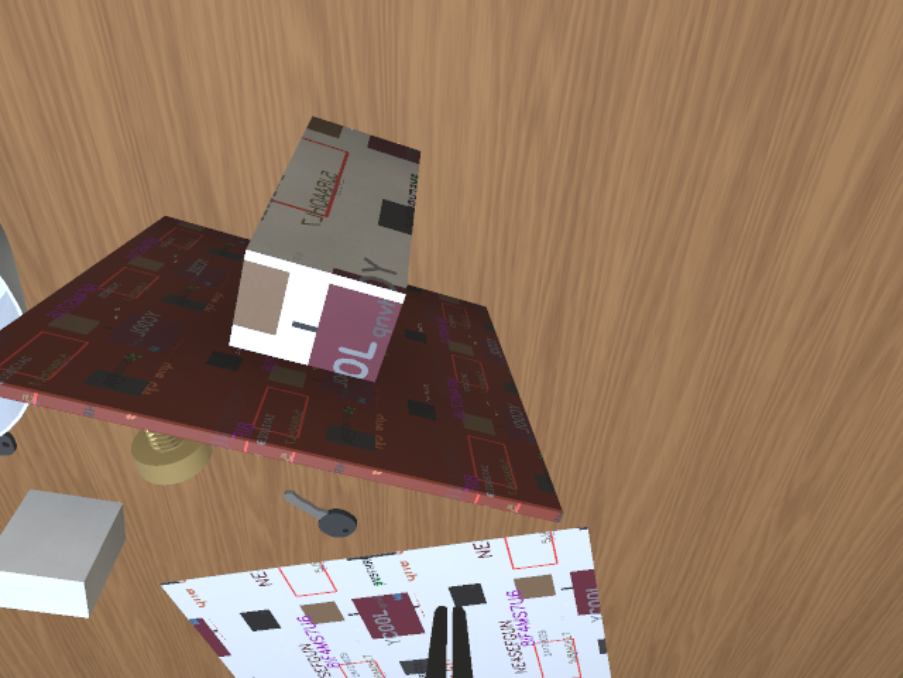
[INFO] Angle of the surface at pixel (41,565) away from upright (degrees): 0
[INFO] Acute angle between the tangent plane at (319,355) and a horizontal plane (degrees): 0
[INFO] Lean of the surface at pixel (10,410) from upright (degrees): 30
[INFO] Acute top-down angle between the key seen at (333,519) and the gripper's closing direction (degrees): 45
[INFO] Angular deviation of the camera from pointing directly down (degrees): 37
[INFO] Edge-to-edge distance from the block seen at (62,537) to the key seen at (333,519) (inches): 4.0
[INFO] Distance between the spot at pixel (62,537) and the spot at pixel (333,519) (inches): 6.1
